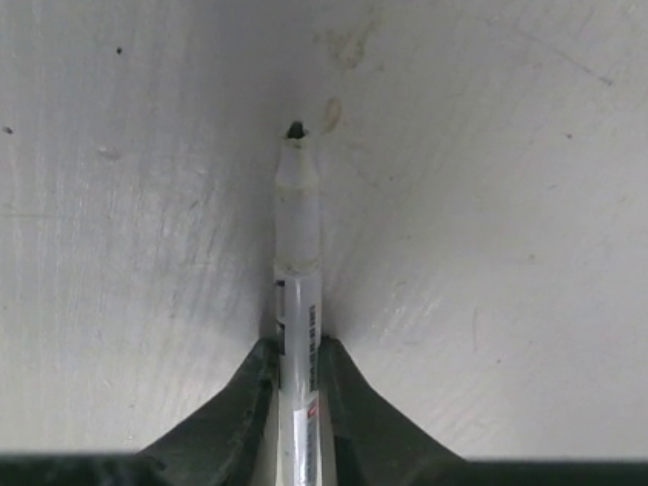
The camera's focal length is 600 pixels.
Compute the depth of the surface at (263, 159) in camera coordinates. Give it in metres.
0.111 metres
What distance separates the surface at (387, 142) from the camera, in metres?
0.109 metres
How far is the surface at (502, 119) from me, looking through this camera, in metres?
0.107 metres
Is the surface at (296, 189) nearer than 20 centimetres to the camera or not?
yes
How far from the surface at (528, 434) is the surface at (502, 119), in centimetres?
11.0 centimetres
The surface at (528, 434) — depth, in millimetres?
177 millimetres
